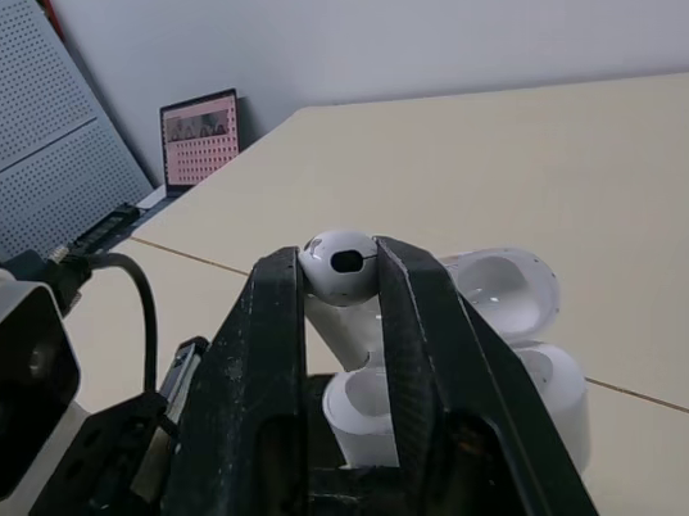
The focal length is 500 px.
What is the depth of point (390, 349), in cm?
8.2
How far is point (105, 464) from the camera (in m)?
0.130
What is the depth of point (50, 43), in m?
1.248
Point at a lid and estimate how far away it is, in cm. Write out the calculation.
Location: (512, 288)
Edge pixels: (479, 250), (546, 326)
Size in the image = sqrt((546 - 479)**2 + (326 - 250)**2) = 101 px
Real size ~ 2.0 cm
Depth = focal length * real size / size in the image = 500 * 2.0 / 101 = 9.9 cm
